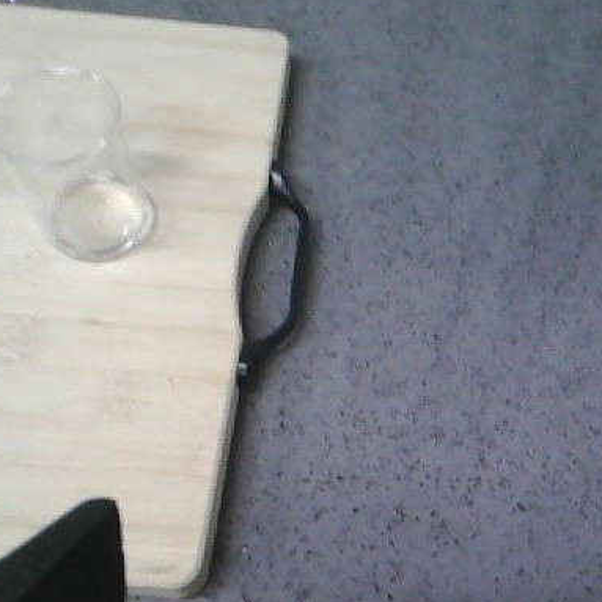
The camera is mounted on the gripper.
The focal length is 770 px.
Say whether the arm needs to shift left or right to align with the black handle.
Left
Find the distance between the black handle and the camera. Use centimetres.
31.7 centimeters
